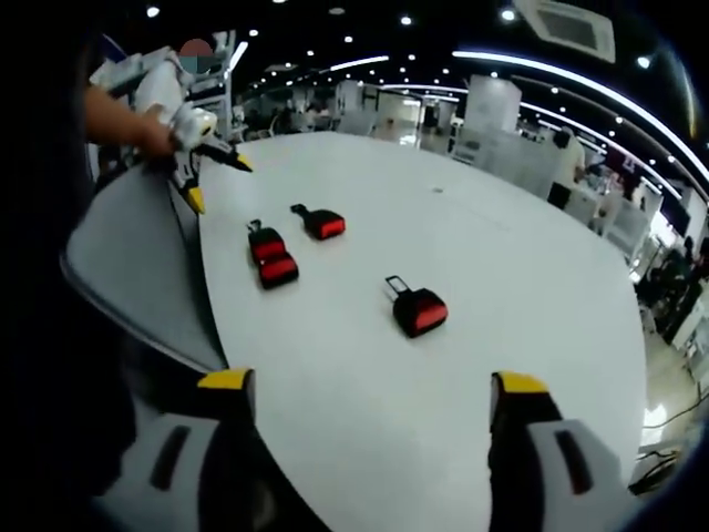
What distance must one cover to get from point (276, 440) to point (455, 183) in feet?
2.784

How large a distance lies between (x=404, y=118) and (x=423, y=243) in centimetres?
571.9

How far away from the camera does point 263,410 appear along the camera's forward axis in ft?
0.556

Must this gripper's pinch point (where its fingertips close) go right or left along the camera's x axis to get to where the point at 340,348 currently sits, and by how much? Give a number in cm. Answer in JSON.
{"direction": "left", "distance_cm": 2.6}

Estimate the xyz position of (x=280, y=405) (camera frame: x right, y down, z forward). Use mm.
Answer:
(-73, 119, 177)

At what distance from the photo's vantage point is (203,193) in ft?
1.890

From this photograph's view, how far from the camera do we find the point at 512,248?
0.422 meters

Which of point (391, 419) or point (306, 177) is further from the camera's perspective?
point (306, 177)

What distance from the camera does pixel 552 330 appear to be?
253 mm

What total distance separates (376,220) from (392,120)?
5.690 meters

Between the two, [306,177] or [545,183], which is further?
[545,183]

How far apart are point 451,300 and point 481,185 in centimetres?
70.9

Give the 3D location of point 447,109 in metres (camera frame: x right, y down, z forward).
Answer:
(1.930, -3.701, 4.148)

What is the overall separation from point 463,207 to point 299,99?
5767mm

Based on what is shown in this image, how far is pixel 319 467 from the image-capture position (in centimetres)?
13.7

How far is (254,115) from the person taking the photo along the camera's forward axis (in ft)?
13.897

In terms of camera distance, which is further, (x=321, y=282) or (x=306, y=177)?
(x=306, y=177)

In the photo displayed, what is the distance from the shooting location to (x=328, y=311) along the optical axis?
0.269m

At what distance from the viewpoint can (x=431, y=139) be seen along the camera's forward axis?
4.671 m

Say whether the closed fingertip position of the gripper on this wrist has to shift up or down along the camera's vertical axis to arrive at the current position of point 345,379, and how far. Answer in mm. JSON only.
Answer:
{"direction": "down", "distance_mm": 40}

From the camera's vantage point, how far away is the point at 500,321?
26.7cm

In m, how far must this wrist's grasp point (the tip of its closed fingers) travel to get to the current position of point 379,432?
0.085

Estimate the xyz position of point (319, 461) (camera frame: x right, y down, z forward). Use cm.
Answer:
(-3.4, 15.2, 14.1)

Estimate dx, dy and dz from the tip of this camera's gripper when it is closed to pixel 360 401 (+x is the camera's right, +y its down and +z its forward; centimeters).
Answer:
(-0.5, 5.5, 6.2)

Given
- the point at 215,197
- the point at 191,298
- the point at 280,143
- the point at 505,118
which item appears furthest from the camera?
the point at 505,118

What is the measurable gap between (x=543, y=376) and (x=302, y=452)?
274 mm

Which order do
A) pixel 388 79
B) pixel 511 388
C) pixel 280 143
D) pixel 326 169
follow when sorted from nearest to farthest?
pixel 511 388 < pixel 326 169 < pixel 280 143 < pixel 388 79
